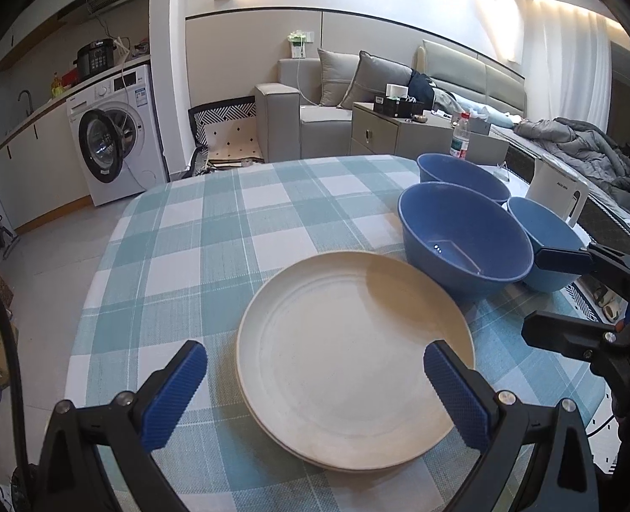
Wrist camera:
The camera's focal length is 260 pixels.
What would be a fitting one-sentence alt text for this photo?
Two gripper jaws reach over a round cream plate beside blue bowls on a checked tablecloth in a small apartment.
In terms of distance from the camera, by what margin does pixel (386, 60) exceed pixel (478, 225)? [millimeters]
Compared with pixel (478, 225), pixel (386, 60) is farther from the lens by 1006 millimeters.
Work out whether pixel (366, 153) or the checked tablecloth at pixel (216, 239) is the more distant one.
Of pixel (366, 153) and the checked tablecloth at pixel (216, 239), the more distant from the viewpoint is pixel (366, 153).
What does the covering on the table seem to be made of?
Woven fabric
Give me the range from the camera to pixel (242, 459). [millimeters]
From the lens, pixel (242, 459) is about 149 millimeters away.
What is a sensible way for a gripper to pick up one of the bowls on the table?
Pinch it gently by the rim
